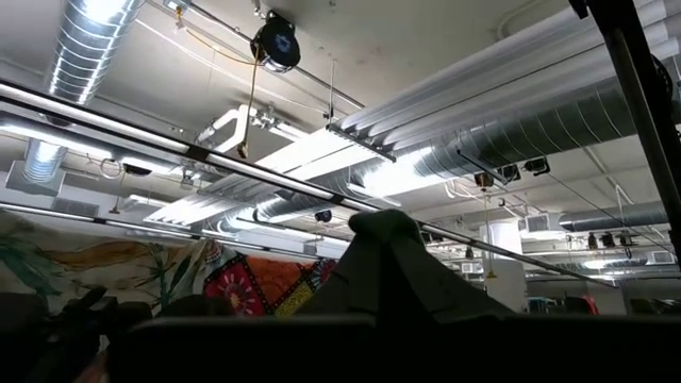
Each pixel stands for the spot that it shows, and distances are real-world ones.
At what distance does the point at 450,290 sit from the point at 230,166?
204.0 cm

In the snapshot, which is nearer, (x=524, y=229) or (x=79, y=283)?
(x=79, y=283)

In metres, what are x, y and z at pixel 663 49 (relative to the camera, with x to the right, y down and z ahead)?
(1.318, -0.580, 1.392)

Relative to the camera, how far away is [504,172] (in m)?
3.018

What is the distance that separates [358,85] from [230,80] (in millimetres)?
858

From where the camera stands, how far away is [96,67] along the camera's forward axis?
1742 millimetres

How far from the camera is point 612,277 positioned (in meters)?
4.483

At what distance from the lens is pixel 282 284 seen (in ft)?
5.672

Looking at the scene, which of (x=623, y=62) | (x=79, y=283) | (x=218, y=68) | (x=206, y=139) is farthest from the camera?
(x=206, y=139)

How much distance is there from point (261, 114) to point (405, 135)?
43.23 inches

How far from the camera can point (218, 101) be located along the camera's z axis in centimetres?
253.5

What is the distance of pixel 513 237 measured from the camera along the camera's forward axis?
163.83 inches

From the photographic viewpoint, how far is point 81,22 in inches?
58.25

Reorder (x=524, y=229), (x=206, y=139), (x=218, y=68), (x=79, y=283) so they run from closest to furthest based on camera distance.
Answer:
1. (x=79, y=283)
2. (x=218, y=68)
3. (x=206, y=139)
4. (x=524, y=229)

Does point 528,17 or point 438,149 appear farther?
point 438,149

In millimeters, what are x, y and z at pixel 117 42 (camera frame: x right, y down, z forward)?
(-1055, -714, 1624)

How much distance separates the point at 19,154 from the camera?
314.2 cm

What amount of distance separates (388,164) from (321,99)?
26.86 inches

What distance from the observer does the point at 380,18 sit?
1815mm

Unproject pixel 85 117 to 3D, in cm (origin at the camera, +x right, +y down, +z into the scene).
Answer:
(-116.6, -34.3, 157.0)

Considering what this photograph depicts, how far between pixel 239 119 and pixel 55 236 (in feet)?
4.422

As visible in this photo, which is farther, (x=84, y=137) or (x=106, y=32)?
(x=84, y=137)

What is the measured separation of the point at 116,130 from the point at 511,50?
1.848 meters
